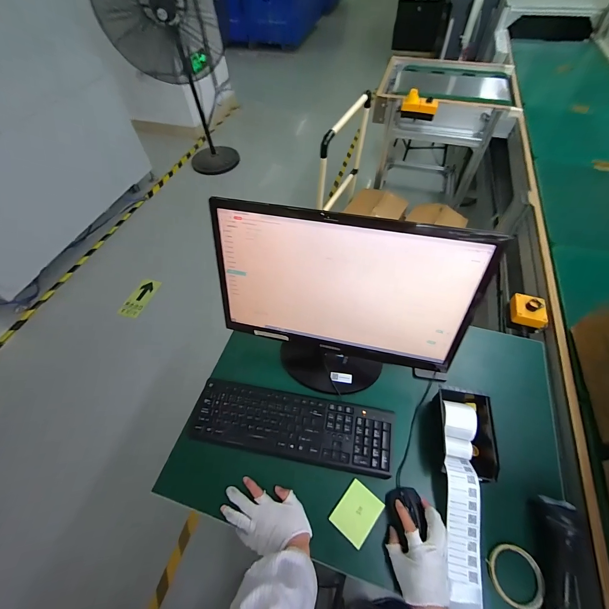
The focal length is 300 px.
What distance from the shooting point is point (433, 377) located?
0.749 meters

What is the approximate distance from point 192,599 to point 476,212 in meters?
2.479

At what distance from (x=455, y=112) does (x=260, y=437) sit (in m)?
1.789

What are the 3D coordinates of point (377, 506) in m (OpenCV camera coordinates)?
(0.145, 0.401, 0.598)

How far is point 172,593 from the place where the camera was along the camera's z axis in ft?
3.703

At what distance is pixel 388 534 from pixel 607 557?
1.205 ft

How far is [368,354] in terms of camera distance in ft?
2.585

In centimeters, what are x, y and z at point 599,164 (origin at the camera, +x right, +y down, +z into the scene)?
(130.2, -61.9, 133.0)

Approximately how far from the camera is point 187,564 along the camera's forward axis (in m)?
1.170

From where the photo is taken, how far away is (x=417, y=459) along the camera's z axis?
26.08 inches

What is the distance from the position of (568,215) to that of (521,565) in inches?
81.13

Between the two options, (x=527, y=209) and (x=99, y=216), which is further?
(x=99, y=216)

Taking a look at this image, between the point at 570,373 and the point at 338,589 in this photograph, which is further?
the point at 338,589

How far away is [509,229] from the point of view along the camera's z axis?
1227 mm

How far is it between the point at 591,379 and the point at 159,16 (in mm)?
2875

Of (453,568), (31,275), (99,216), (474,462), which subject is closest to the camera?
(453,568)

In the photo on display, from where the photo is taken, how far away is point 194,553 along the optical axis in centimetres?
118.2

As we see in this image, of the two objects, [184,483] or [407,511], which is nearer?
[407,511]

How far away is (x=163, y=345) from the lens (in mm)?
2602

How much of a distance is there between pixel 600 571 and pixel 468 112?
182.0cm

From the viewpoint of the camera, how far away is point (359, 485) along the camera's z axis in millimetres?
619

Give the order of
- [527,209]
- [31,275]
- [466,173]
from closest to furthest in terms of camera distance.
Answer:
[527,209] < [466,173] < [31,275]

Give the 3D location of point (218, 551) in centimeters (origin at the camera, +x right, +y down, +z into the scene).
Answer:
(-32.8, 94.5, 115.0)
